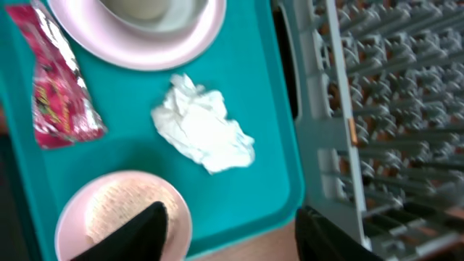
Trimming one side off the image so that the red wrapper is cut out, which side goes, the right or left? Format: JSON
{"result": "left"}
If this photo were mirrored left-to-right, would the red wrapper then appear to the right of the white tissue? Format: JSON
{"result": "yes"}
